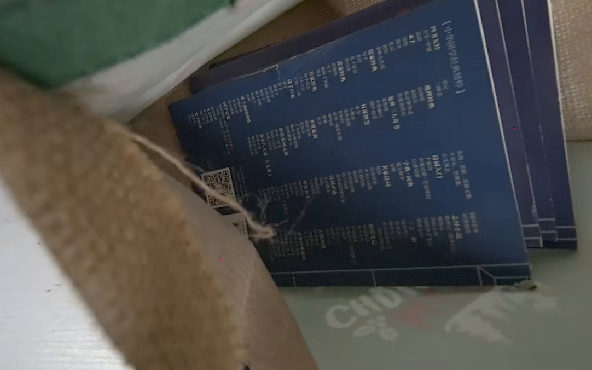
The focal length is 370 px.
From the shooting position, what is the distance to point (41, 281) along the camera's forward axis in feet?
0.72

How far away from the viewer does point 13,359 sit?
21.3 centimetres

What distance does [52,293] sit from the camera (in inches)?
8.82

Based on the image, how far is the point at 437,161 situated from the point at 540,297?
0.07 metres

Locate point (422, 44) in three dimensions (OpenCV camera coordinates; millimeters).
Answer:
(51, -55, 165)

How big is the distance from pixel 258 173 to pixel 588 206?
0.16 metres

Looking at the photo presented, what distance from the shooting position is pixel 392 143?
0.18 meters

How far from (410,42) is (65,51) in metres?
0.14

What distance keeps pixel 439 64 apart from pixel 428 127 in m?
0.03

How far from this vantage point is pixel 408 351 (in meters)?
0.17

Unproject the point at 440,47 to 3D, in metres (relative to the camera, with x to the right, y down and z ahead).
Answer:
(0.057, -0.053, 0.164)

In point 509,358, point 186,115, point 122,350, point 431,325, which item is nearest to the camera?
point 122,350

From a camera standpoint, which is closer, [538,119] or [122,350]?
[122,350]

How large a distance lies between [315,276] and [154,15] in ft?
0.56

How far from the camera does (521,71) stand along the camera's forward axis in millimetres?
189

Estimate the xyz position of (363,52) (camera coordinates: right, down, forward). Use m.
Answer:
(0.028, -0.055, 0.171)

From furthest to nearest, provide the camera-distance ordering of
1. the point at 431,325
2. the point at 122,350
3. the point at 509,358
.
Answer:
the point at 431,325
the point at 509,358
the point at 122,350

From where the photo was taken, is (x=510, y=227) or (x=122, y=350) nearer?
(x=122, y=350)

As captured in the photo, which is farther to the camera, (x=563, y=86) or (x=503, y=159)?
(x=563, y=86)

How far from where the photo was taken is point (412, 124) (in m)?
0.17

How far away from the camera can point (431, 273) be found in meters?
0.19

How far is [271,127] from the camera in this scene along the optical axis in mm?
191

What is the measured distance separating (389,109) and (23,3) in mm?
152
